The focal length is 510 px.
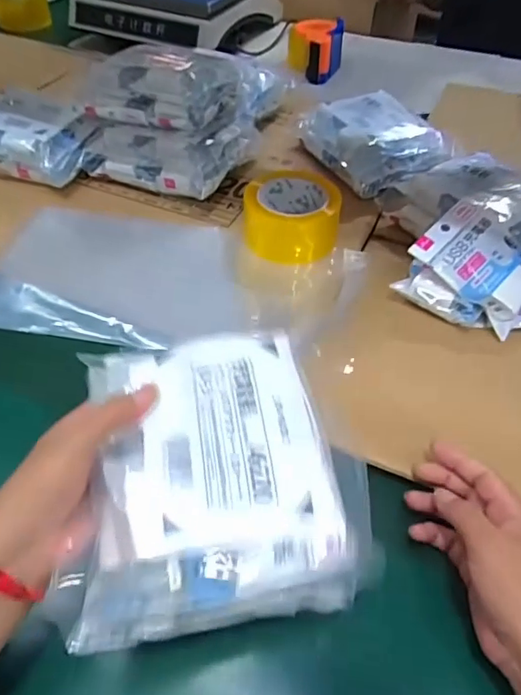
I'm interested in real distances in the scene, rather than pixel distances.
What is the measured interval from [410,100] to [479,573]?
98.5cm

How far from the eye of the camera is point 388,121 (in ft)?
2.200

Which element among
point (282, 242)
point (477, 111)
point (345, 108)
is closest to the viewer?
point (282, 242)

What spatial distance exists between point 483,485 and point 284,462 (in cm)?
16.1

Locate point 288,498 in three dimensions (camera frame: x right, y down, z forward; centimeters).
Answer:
(1.6, 8.7, 29.5)

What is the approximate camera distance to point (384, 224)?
0.648 metres

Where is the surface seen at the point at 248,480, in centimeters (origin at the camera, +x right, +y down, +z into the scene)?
(-0.7, 7.7, 29.7)

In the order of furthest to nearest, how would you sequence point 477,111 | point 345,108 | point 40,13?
point 40,13 > point 477,111 > point 345,108

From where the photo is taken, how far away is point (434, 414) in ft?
1.516

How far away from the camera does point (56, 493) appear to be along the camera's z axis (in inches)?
11.55

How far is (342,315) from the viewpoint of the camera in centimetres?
53.8

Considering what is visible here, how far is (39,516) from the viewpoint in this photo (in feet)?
0.940

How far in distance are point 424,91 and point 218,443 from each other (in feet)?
3.322

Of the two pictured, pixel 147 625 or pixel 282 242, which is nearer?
pixel 147 625

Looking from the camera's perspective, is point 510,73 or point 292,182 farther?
point 510,73

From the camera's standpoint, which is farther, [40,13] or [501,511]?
[40,13]

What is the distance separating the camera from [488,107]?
2.720 ft

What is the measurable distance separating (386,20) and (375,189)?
3.592 ft

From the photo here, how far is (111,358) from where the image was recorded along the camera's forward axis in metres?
0.350

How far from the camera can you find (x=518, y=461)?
1.371 ft

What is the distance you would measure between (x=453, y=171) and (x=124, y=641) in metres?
0.603

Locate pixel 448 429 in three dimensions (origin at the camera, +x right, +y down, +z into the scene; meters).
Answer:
(0.164, 0.072, 0.448)

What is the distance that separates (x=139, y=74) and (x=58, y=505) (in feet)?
1.686
